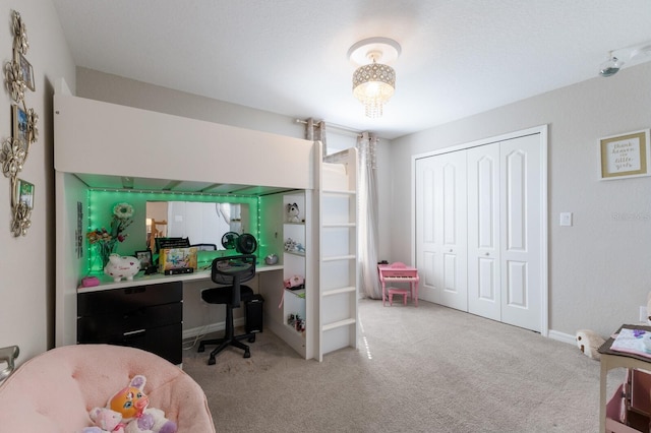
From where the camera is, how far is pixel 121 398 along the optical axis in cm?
124

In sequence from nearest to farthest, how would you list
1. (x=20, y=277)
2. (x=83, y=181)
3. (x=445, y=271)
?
(x=20, y=277) < (x=83, y=181) < (x=445, y=271)

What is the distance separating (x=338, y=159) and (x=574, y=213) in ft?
7.82

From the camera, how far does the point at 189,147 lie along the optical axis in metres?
1.95

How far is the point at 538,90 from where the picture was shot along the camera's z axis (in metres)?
2.89

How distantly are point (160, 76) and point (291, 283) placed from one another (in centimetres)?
228

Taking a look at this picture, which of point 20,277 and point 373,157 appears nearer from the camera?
point 20,277

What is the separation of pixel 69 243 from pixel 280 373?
1.69 meters

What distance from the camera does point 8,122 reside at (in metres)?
1.05

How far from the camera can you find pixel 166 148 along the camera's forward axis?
1.87 meters

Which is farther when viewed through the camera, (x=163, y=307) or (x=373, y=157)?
(x=373, y=157)

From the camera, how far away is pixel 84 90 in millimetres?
2471

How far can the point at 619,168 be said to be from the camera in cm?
249

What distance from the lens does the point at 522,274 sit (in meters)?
3.16

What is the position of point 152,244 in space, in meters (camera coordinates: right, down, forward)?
(-1.69, 0.27, 2.74)

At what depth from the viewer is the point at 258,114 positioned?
3.35 metres

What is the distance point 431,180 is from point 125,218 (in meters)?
3.72

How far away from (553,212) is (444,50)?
6.67 feet

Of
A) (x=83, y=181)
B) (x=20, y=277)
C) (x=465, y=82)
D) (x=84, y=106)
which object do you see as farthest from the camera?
(x=465, y=82)

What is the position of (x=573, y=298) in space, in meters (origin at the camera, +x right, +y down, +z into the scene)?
(2.43, 0.80, 2.76)

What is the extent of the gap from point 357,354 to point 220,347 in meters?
1.24

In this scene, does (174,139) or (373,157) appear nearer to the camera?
(174,139)

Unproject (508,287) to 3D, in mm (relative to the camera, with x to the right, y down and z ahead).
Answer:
(2117, 820, 3266)
